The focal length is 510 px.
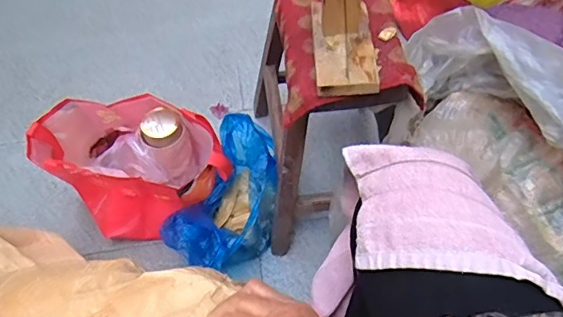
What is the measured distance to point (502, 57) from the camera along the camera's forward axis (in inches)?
26.45

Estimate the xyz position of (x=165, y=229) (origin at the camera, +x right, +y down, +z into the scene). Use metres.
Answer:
(-0.199, 0.123, 0.875)

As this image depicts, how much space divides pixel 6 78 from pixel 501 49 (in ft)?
3.697

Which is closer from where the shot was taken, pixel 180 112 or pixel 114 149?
pixel 180 112

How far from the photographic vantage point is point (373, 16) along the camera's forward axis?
2.160 ft

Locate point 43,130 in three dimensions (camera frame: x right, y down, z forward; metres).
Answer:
(-0.413, -0.048, 0.878)

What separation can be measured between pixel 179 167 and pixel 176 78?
1.077 ft

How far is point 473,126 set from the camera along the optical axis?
0.713 meters

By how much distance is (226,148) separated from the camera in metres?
0.942

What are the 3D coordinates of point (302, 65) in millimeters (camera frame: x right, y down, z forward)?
(26, -114, 626)

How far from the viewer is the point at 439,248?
0.462 metres

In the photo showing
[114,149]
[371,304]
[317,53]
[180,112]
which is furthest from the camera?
[114,149]

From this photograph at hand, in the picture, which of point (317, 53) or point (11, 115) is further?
point (11, 115)

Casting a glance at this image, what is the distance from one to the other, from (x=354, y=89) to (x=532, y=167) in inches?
12.27

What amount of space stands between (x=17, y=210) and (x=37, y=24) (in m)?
0.575

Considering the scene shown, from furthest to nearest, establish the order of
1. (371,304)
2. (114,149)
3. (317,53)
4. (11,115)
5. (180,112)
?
(11,115) > (114,149) > (180,112) > (317,53) > (371,304)

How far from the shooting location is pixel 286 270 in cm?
93.2

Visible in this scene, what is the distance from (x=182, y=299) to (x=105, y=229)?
512 mm

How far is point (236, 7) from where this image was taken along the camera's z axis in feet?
4.515

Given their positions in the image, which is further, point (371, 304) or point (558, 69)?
point (558, 69)

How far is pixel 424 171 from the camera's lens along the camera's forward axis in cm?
50.2

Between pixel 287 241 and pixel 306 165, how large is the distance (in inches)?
7.74

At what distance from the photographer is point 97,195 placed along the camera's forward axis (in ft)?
3.276
